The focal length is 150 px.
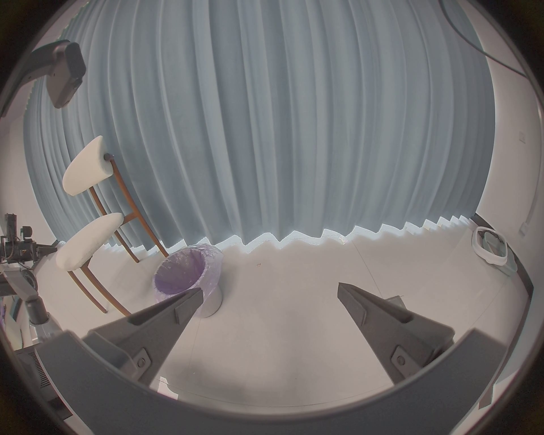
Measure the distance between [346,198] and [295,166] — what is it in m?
0.324

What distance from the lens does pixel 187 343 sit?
0.399m

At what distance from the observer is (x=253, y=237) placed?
34.79 inches

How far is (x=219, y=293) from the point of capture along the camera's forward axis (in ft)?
1.857

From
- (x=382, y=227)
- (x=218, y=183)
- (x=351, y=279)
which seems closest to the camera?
(x=351, y=279)

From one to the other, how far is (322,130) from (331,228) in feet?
1.736

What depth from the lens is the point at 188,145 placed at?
0.574 m

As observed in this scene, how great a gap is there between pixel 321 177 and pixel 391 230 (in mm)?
706

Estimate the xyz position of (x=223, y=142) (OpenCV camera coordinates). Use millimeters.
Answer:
(-201, -315, 570)

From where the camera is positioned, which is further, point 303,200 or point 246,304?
point 303,200

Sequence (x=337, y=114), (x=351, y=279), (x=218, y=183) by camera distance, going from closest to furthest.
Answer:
(x=337, y=114), (x=351, y=279), (x=218, y=183)

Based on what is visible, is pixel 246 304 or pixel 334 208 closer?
pixel 246 304

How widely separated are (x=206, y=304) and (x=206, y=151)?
0.669 m

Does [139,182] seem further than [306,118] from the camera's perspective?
Yes

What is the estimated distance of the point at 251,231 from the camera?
0.862m

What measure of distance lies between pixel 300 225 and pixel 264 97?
0.637m

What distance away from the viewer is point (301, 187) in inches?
27.02

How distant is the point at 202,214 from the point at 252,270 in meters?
0.398

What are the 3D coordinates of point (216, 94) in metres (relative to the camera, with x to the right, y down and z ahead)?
(-0.209, -0.464, 0.438)

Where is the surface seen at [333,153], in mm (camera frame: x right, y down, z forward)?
(278, -281, 595)

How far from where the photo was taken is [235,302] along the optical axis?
1.847ft

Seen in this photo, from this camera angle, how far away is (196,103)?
475 millimetres

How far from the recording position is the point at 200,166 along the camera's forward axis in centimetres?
64.9
